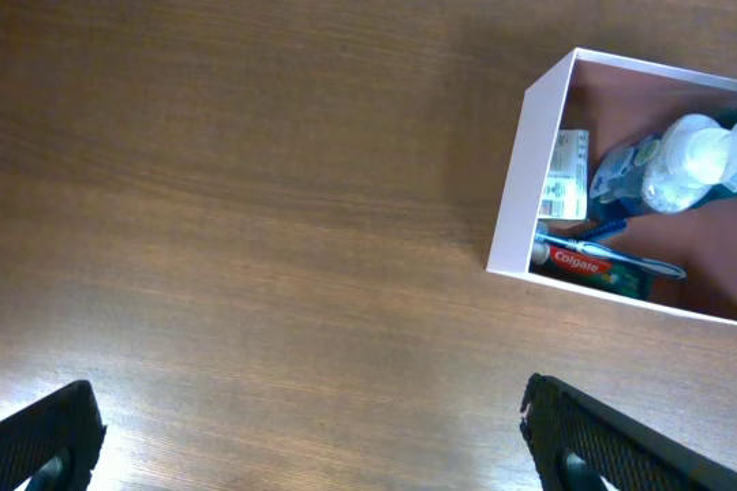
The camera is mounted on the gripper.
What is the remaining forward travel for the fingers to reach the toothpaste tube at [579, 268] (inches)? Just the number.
12.2
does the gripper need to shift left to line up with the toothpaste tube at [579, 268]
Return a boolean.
false
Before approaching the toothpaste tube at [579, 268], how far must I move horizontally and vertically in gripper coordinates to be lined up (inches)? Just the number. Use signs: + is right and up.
(10.1, -5.4)
